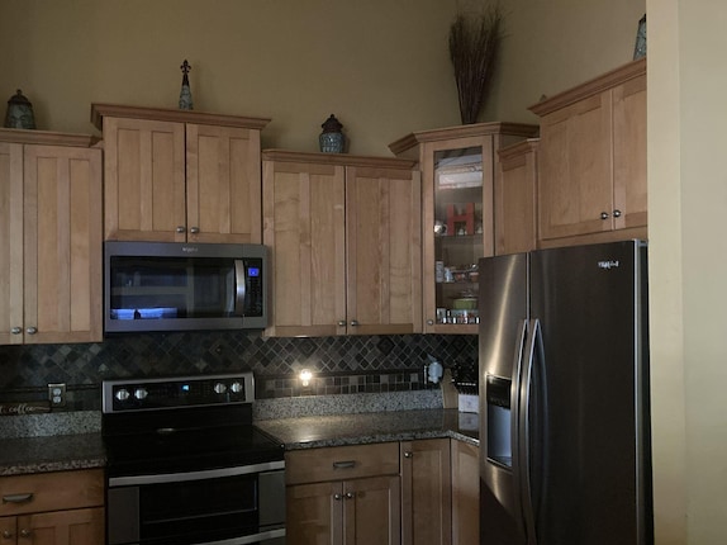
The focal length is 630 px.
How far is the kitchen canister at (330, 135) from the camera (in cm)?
352.5
